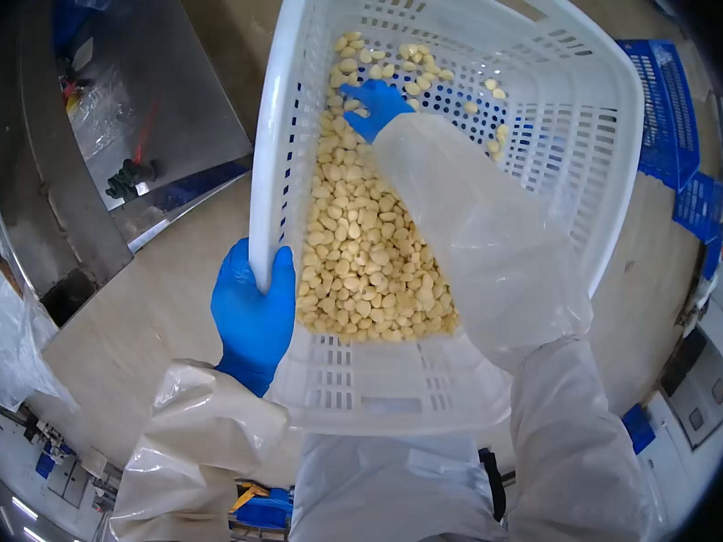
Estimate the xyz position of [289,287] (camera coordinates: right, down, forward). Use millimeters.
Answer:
(-63, 14, 239)

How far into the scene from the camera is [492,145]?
1.526ft

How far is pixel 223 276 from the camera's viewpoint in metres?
0.219

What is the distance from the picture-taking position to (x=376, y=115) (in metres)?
0.340

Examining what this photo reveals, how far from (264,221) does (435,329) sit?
0.455m

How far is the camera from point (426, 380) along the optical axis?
459mm

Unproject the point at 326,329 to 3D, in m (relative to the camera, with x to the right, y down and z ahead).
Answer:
(-0.065, 0.107, 0.502)

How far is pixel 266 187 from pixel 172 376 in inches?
7.33

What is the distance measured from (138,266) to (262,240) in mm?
1190

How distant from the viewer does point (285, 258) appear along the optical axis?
24.4 cm

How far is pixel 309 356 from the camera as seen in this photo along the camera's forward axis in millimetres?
455

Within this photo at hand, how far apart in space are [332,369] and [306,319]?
111mm

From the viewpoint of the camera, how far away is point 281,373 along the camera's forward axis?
0.405m

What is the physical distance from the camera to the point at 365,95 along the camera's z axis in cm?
33.8

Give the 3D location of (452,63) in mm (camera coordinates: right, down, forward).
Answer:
(175, -384, 388)

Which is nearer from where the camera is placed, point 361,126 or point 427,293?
point 361,126

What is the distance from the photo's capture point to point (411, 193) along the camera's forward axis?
0.319 metres

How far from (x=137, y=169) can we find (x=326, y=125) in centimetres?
60.0

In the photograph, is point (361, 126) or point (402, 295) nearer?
point (361, 126)

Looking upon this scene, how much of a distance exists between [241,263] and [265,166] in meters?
0.083
